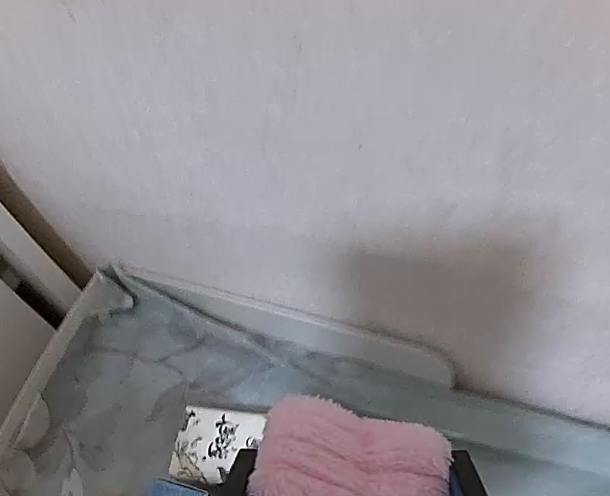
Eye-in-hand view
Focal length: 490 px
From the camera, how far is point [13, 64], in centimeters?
Point [13, 64] sits about 20.8 centimeters away.
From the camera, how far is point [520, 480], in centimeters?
Point [520, 480] sits about 21.7 centimeters away.
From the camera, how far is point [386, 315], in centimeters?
Point [386, 315] sits about 23.6 centimeters away.
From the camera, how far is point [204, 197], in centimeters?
Point [204, 197] sits about 22.9 centimeters away.
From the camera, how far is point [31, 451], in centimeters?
Point [31, 451] sits about 30.4 centimeters away.
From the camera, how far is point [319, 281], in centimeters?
Point [319, 281] sits about 24.1 centimeters away.
